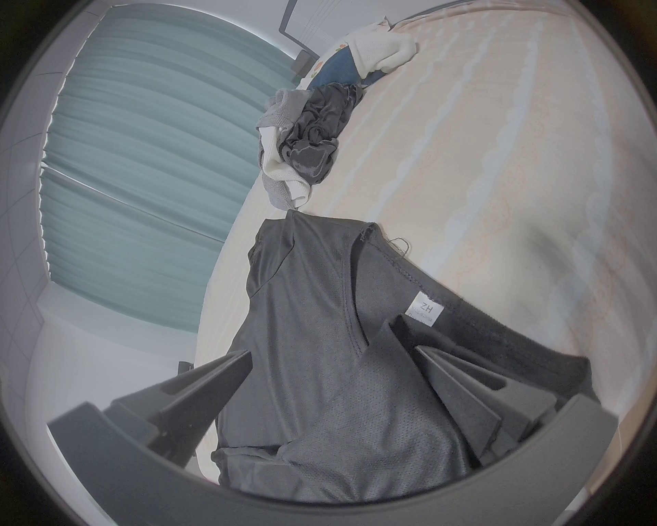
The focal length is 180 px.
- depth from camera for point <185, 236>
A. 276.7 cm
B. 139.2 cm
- B
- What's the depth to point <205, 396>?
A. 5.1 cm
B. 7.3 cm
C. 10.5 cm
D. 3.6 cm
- A
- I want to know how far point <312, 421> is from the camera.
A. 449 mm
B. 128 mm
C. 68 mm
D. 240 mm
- B
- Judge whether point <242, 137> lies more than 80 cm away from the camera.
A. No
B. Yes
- B
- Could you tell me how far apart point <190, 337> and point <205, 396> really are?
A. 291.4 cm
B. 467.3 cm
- A
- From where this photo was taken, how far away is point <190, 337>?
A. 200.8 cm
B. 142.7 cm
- A
